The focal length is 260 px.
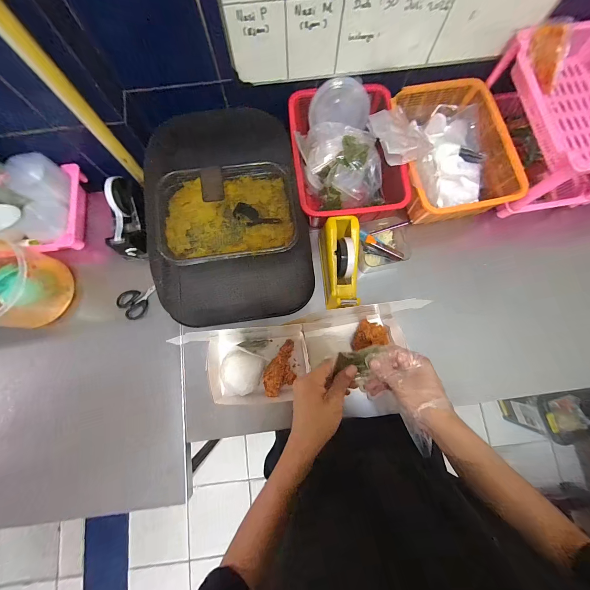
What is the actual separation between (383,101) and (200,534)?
1831mm

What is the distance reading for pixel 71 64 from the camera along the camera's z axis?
401mm

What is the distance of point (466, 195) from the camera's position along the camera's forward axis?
589 millimetres

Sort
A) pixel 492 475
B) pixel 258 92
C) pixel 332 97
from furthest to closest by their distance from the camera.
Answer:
pixel 332 97 > pixel 258 92 > pixel 492 475

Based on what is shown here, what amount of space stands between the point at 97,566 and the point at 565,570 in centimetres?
179.9

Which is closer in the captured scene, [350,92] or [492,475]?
[492,475]

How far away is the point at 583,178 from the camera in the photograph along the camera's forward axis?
58.4cm

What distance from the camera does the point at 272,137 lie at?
0.592 metres

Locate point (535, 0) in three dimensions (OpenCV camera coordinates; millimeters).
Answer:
(413, -506, 450)

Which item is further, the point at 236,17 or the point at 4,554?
the point at 4,554

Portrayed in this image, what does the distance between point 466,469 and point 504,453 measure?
164.4 centimetres

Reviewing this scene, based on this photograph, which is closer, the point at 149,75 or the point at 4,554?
the point at 149,75

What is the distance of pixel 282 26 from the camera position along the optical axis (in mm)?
446

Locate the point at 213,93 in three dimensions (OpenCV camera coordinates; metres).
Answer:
(-0.165, -0.408, 0.531)

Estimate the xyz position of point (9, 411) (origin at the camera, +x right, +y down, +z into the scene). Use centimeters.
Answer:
(-62.7, 25.5, 57.6)

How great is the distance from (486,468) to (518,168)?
0.563 meters

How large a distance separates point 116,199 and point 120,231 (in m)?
0.062

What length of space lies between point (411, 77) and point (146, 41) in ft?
1.704

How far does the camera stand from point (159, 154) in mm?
539

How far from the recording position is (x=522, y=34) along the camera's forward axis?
479 mm

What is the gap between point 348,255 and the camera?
1.636ft

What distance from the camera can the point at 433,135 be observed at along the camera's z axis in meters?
0.584

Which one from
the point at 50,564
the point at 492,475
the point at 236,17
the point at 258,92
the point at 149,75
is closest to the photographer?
the point at 492,475
